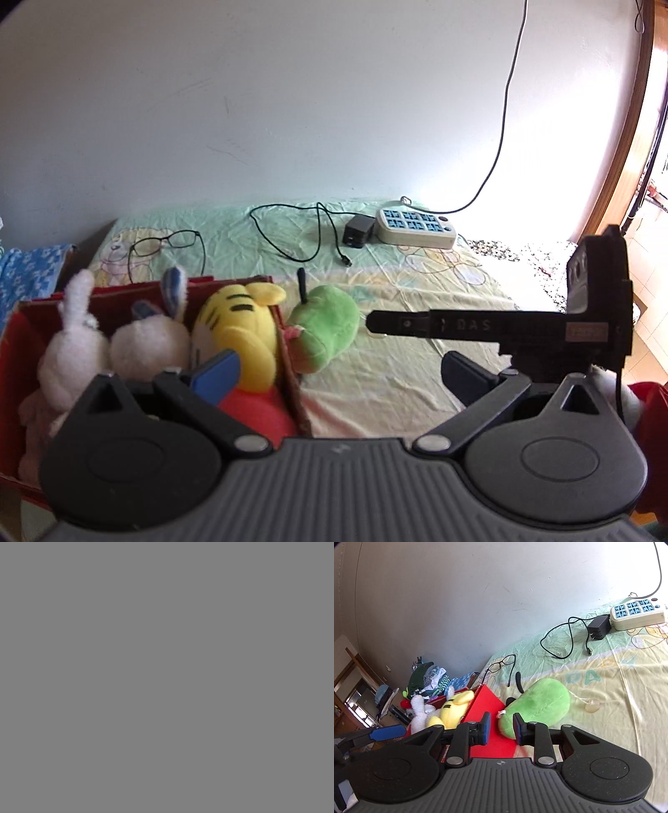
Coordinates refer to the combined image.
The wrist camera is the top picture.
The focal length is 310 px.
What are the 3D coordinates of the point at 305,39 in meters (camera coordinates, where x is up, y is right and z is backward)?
(0.455, -0.074, -0.463)

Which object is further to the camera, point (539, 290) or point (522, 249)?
point (522, 249)

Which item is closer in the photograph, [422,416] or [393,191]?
[422,416]

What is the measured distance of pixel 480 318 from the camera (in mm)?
155

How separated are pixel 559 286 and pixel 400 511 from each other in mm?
1020

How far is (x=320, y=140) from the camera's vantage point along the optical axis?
0.615 meters

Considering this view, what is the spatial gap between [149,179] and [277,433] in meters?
0.612

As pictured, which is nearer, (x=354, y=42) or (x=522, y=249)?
(x=354, y=42)

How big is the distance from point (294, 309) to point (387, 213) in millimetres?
366

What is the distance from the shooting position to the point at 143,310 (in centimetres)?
23.8

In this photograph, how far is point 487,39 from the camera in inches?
20.54

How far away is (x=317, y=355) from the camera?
283 millimetres

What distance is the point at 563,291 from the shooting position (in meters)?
0.790

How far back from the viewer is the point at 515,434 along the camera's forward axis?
0.056m

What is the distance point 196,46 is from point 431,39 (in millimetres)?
482

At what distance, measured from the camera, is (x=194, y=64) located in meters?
0.432

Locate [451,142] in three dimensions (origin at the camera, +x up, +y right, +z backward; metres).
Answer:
(0.337, 0.268, -0.697)
